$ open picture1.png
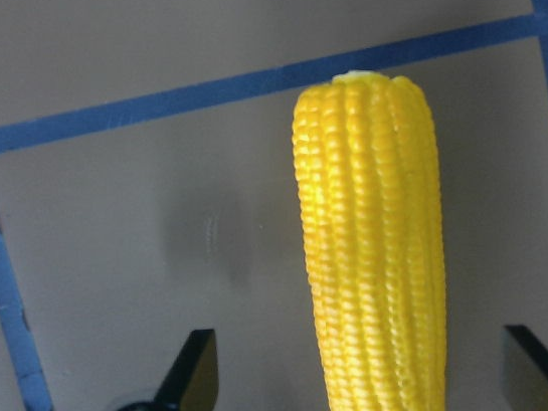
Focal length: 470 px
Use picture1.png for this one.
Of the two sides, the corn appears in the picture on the right.
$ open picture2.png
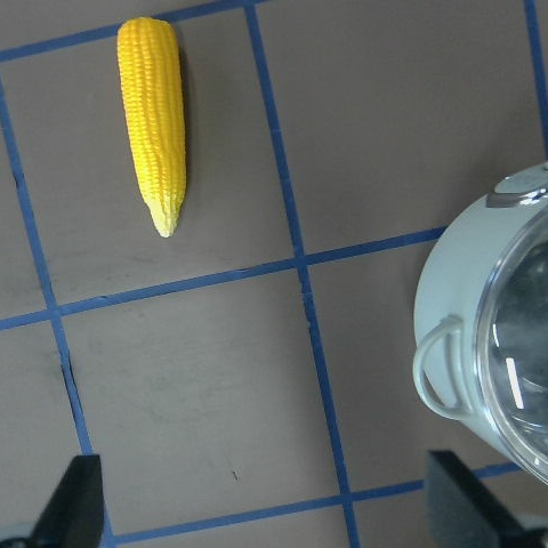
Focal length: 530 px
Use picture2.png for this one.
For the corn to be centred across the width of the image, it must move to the right.
